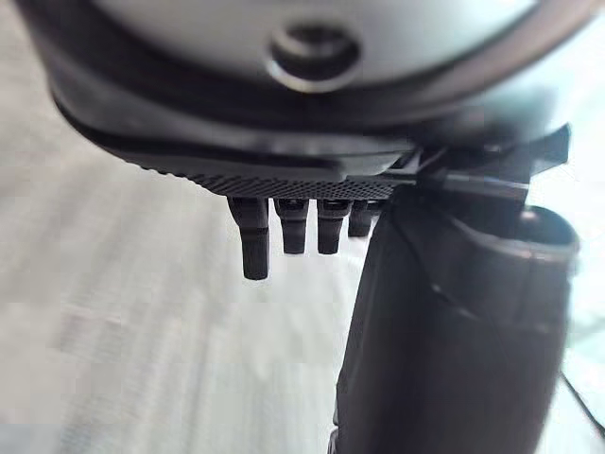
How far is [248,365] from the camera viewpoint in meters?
0.658

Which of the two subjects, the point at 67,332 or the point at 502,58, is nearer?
the point at 502,58

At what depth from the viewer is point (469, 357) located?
4.9cm

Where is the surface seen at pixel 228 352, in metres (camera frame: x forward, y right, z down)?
(0.650, -0.201, 0.255)

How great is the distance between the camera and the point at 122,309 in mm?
584

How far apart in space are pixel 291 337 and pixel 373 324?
75.1 cm

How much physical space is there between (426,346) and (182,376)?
2.133 ft

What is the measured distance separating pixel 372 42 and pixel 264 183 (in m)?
0.040

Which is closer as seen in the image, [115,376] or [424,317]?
[424,317]

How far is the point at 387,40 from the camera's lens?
4.1 cm

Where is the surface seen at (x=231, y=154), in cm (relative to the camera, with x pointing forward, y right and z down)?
(5.7, -1.7, -1.8)

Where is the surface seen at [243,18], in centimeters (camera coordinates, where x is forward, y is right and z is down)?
(3.9, -1.0, -3.1)

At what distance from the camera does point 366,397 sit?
0.064 m

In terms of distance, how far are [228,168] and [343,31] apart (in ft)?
0.111

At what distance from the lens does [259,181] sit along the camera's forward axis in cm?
7.0

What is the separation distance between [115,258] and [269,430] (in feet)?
1.675

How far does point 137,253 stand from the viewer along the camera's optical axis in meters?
0.670

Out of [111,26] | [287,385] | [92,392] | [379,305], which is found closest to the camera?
[111,26]

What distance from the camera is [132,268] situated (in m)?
0.645

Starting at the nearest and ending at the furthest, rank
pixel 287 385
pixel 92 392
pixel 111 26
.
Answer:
pixel 111 26 → pixel 92 392 → pixel 287 385

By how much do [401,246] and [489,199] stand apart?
0.70 inches

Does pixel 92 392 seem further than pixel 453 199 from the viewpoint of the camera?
Yes

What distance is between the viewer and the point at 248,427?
0.585 metres
